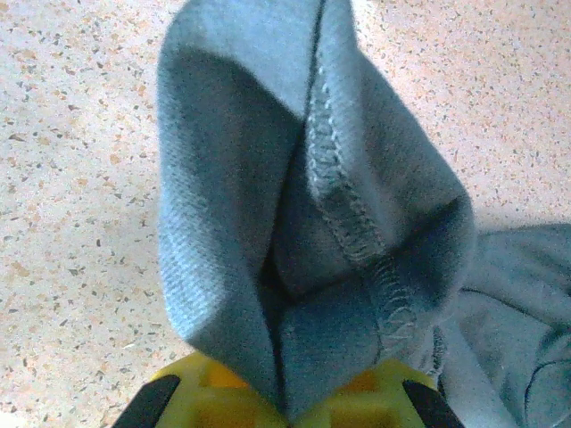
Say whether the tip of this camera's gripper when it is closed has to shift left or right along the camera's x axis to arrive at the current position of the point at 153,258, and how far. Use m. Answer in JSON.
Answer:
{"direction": "left", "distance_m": 0.064}

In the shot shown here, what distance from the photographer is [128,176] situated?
0.538ft

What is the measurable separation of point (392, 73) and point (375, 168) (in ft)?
0.615

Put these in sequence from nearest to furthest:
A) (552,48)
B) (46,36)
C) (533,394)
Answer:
1. (46,36)
2. (533,394)
3. (552,48)

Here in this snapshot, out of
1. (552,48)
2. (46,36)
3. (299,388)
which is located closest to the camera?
(299,388)

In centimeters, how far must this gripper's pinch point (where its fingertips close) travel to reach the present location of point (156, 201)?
10.6

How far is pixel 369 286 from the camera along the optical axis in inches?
2.72

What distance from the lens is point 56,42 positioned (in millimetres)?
155

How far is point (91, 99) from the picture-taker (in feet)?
0.523

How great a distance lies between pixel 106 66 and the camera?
0.533 feet

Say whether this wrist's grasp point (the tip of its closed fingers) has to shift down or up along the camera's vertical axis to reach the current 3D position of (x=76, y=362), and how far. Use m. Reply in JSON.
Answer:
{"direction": "down", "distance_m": 0.032}

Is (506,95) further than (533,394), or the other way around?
(506,95)

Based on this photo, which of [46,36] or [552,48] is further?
[552,48]

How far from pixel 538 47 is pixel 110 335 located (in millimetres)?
369

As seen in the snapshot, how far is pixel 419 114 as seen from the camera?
233 millimetres

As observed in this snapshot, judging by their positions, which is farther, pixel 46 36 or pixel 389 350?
pixel 46 36

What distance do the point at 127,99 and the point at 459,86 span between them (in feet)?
0.723

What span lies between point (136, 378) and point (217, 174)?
14.1 cm

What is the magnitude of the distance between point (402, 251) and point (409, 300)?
0.033ft

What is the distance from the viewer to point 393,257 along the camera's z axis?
0.070 metres

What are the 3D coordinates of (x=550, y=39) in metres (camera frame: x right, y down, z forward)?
(0.222, -0.146, 0.289)

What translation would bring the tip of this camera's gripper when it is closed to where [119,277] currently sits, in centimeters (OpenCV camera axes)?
(-7.8, -0.4, 6.7)

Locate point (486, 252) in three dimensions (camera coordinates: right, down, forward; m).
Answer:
(0.140, 0.027, 0.239)

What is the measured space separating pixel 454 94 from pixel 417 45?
0.145 feet

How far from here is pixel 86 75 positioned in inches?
6.27

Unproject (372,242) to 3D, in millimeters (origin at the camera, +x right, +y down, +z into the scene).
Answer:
(17, 6, 69)

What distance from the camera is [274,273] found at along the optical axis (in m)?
0.077
